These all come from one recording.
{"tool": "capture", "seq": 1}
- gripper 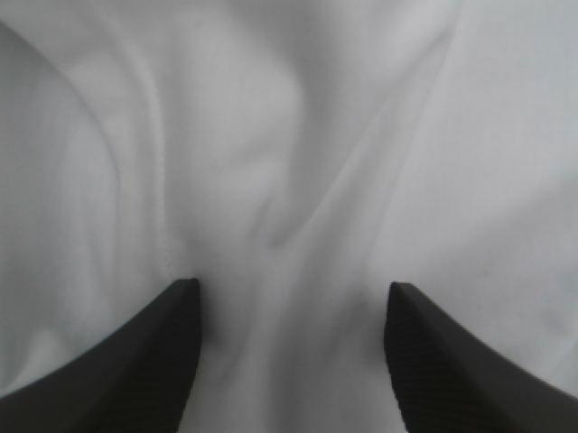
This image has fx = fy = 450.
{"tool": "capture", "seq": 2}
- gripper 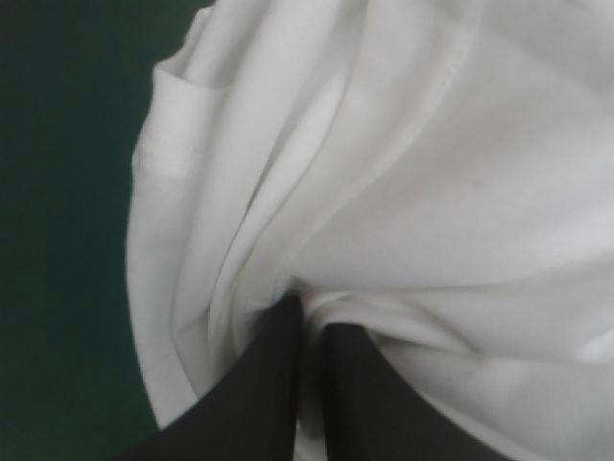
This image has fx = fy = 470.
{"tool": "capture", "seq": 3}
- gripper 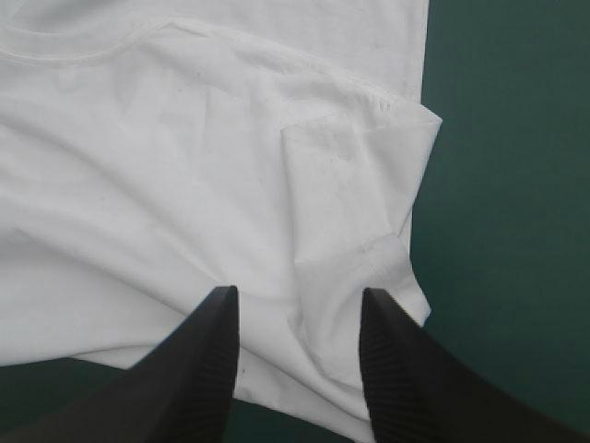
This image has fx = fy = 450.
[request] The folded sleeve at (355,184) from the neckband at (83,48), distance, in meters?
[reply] approximately 0.232 metres
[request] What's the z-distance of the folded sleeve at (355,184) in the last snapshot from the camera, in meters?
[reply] approximately 0.303 metres
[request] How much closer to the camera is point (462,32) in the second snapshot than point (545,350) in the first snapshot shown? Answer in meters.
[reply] 0.020 metres
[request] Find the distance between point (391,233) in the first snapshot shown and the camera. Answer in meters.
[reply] approximately 0.126 metres
